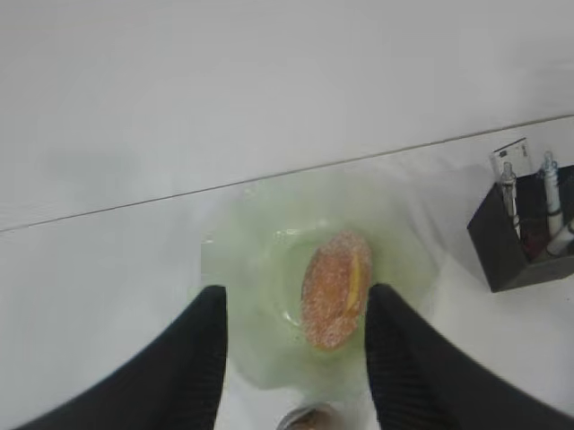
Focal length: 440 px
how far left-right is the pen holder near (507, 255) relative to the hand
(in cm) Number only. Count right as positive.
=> 17.9
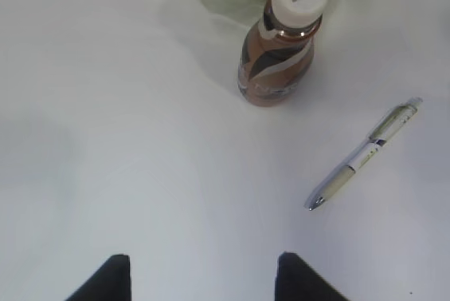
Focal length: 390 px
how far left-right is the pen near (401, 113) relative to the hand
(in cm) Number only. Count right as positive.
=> 19.0
